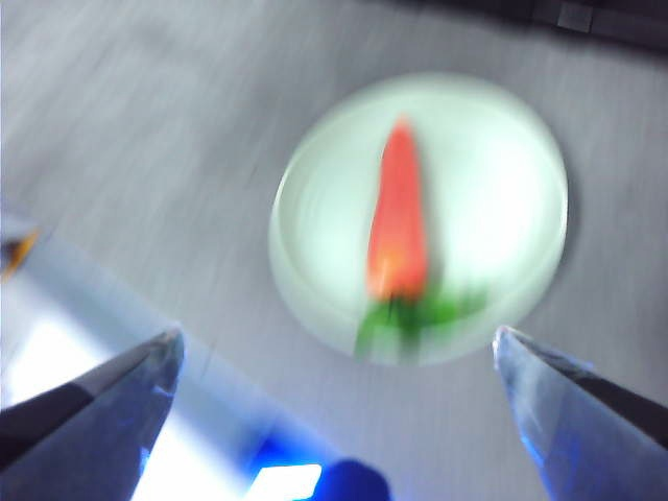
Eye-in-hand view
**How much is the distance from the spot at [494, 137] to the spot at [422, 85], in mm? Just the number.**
80

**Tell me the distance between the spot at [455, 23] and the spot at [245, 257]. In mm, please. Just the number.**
251

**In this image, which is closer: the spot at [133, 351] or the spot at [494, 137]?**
spot at [133, 351]

